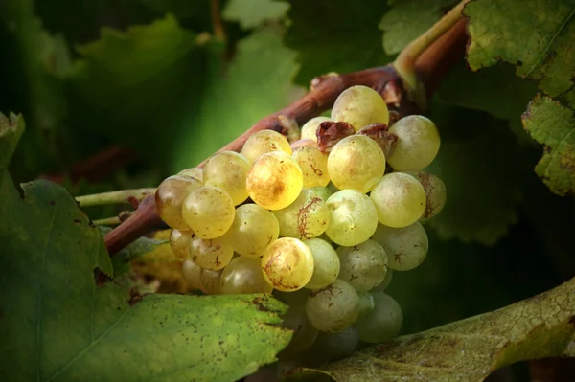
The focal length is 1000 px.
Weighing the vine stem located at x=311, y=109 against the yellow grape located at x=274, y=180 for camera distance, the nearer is the yellow grape.
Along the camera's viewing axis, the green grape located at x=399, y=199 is ten inches out.
